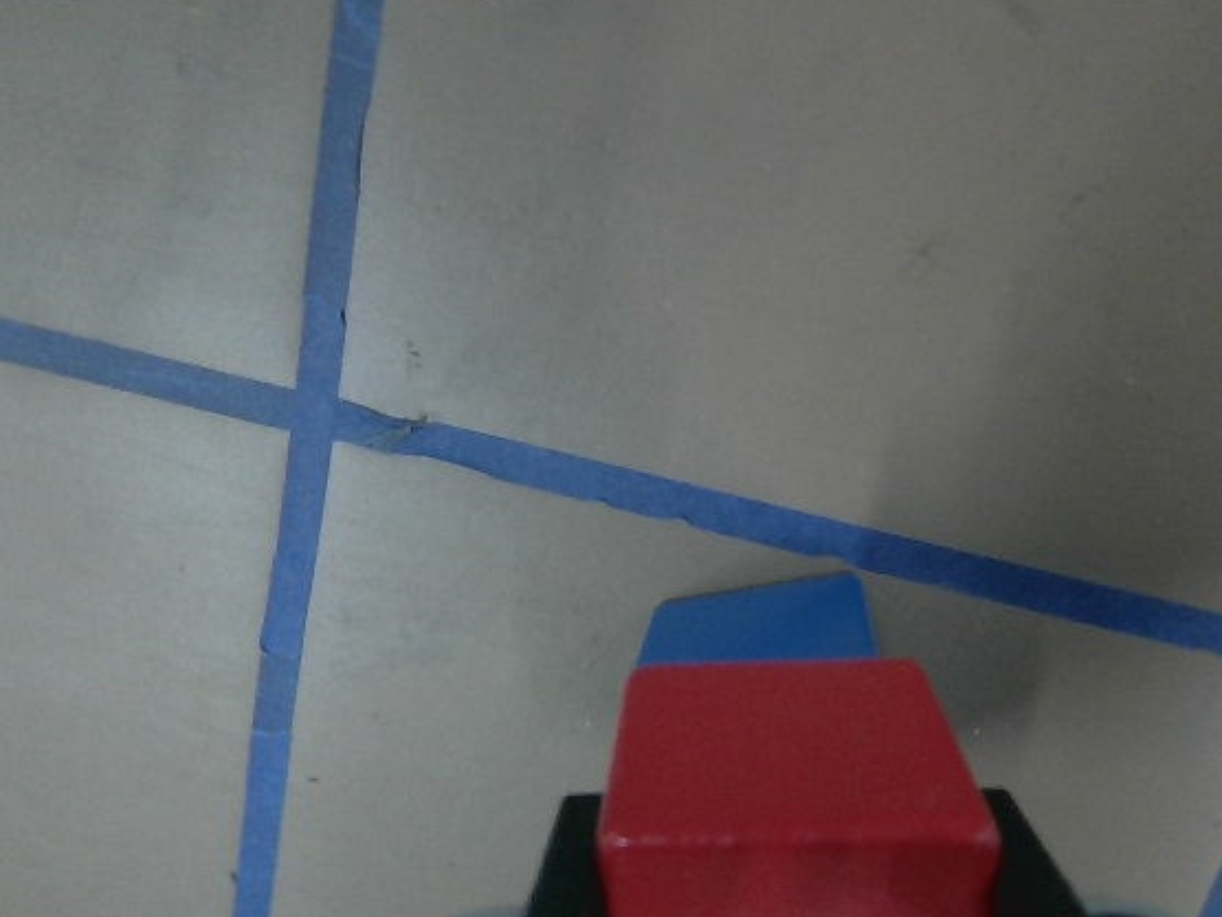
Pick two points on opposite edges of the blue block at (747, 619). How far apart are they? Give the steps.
True size ≈ 4.8 cm
Edge pixels: (652, 623), (867, 615)
Apparent size = √((867 − 652)² + (623 − 615)²) = 215 px
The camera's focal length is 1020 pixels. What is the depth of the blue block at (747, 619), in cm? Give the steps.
Distance = focal length × true size ÷ apparent size = 1020 × 4.8 ÷ 215 = 22.8 cm
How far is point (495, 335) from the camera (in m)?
0.224
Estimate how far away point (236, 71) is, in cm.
21.3
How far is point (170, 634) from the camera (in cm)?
25.0
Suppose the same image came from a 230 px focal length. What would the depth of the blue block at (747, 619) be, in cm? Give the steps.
Distance = focal length × true size ÷ apparent size = 230 × 4.8 ÷ 215 = 5.1 cm
